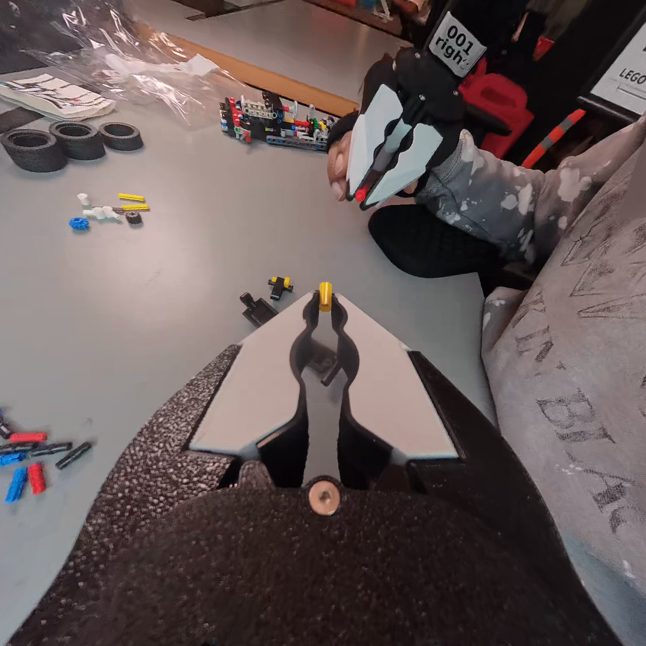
Operator: Depth ordering question: the spot at (465, 217) in front of the spot at (68, 241) relative to the camera?
Robot: no
Operator: What's the range from the camera to the spot at (170, 333)? Use inches. Round it.
Robot: 8 inches
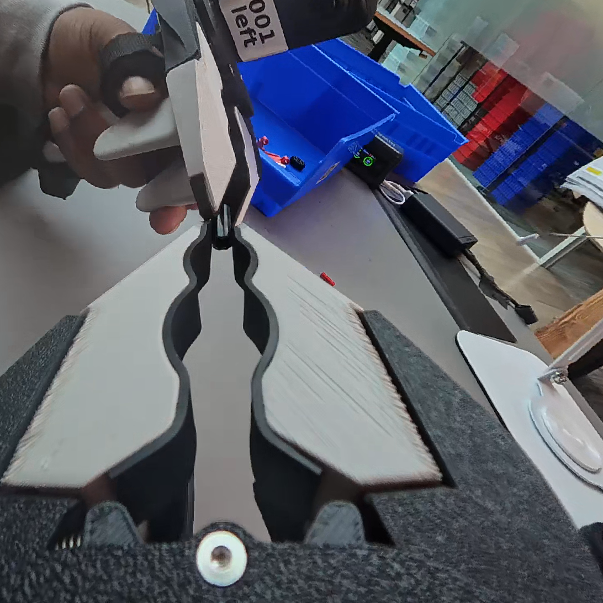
Operator: Depth ordering question: the spot at (384, 387) in front of the spot at (4, 266) relative to the camera?
Robot: yes
Operator: What's the range from the camera to the spot at (528, 132)? Use inches. Round it.
Robot: 187 inches
